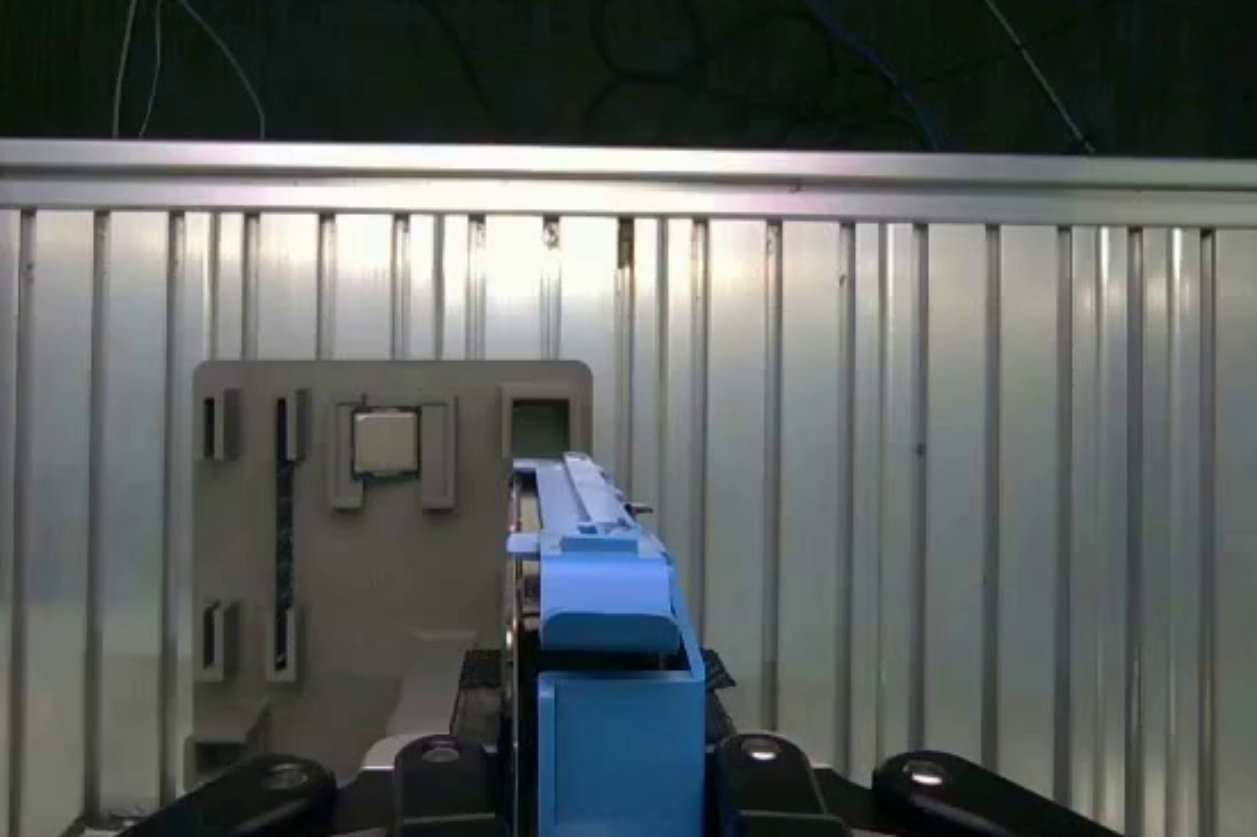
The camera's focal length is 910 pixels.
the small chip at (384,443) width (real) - 3.2 cm.
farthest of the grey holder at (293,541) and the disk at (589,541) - The grey holder.
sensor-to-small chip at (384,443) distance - 46.3 cm.
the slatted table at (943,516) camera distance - 48.7 cm.
